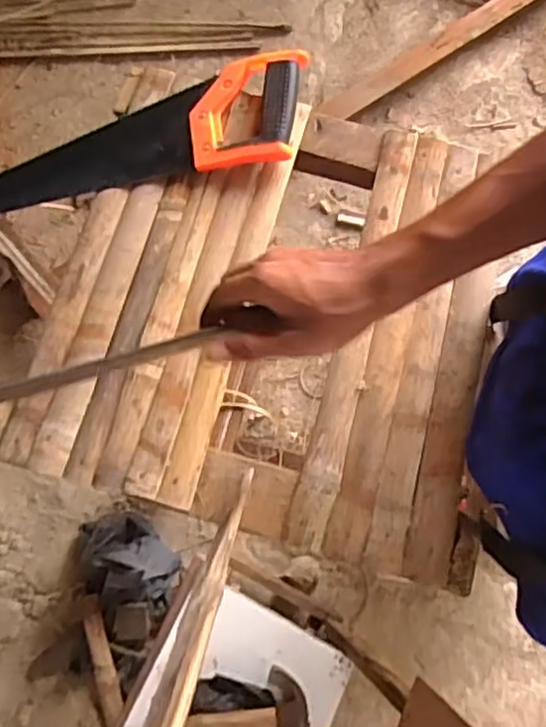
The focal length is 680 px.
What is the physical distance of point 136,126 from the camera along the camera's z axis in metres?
0.70

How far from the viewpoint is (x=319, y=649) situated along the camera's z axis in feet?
3.73

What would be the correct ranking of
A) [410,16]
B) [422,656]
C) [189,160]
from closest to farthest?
1. [189,160]
2. [422,656]
3. [410,16]

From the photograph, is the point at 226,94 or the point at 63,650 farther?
the point at 63,650

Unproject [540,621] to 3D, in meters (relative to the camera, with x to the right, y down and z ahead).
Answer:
(0.201, 0.186, 0.535)

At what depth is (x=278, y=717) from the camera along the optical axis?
108.5cm

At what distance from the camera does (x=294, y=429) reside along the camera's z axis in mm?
1382

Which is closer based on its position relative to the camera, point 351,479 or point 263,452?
point 351,479

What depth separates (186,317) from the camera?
0.66 m

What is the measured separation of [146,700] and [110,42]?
1329 millimetres

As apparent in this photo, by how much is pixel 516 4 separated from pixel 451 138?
0.36 metres

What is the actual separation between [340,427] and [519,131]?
1.12 meters

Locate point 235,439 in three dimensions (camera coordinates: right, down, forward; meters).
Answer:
(-0.066, 0.132, 1.374)

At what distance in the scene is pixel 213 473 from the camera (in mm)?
653

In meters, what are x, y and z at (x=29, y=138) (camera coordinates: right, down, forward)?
(-0.554, -0.520, 1.535)

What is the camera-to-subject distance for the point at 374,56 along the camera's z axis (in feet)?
4.90

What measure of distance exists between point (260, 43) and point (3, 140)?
2.047 feet

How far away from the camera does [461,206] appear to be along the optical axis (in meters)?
0.42

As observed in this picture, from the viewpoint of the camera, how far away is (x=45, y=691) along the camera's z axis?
1.36 meters

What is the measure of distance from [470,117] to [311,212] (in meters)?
0.44

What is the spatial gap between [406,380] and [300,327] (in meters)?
0.21

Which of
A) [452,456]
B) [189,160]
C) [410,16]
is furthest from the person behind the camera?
[410,16]

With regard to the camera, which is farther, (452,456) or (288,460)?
(288,460)
